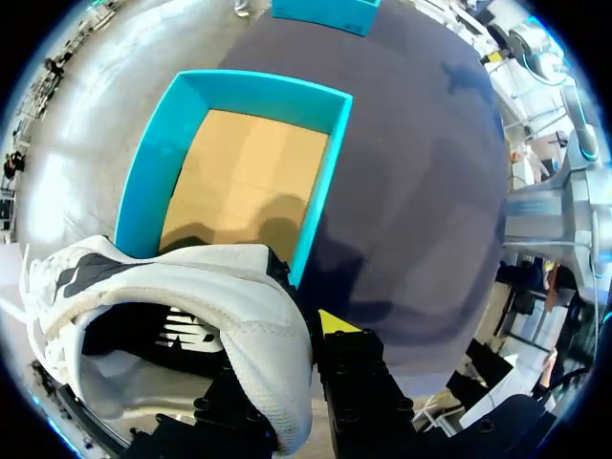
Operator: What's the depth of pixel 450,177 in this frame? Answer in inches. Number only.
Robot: 15.7
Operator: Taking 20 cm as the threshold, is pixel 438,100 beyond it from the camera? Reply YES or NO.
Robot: YES
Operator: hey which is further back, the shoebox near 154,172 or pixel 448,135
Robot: pixel 448,135
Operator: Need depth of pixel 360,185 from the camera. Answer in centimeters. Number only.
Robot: 38.2
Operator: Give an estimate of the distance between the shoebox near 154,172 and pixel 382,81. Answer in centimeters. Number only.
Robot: 55.1
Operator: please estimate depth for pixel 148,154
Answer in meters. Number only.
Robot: 0.243
